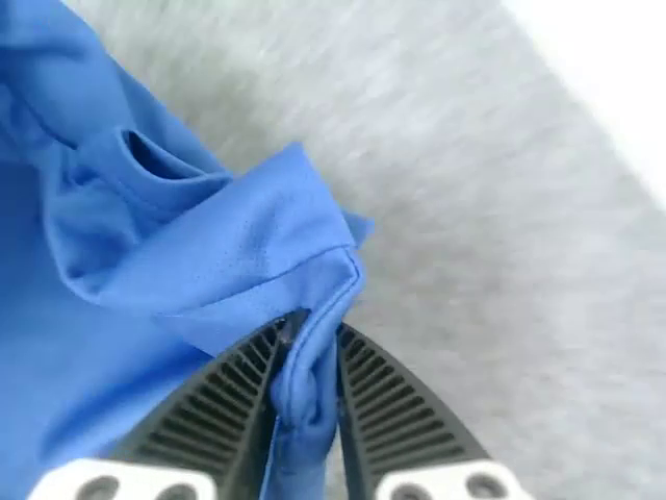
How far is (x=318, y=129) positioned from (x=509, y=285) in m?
0.173

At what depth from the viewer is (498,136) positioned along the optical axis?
1.087ft

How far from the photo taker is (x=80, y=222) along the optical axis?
137mm

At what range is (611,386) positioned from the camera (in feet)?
1.204

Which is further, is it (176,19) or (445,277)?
(445,277)

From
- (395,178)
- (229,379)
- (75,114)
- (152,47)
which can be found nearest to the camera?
(229,379)

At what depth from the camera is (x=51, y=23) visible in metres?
0.131

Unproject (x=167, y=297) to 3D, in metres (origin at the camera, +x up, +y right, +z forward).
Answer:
(-0.012, -0.047, 0.125)

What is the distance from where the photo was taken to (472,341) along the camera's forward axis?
1.073ft

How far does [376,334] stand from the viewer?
303mm

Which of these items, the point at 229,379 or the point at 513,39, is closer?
the point at 229,379

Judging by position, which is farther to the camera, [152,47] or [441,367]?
[441,367]

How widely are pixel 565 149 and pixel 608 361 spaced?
0.549ft

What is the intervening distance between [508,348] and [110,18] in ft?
1.059

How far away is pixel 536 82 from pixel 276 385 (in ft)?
1.042

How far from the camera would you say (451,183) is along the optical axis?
0.320m

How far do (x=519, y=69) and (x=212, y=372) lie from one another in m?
0.320

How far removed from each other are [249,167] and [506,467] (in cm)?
27.2

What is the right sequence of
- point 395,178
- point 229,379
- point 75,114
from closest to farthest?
point 229,379 → point 75,114 → point 395,178

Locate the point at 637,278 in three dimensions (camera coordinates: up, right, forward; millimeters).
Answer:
(-22, 234, 375)

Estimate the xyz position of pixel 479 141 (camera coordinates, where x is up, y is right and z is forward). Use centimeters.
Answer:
(7.6, 9.4, 32.6)

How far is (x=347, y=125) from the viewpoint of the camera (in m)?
0.296

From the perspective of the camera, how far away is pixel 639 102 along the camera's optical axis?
13.24 inches
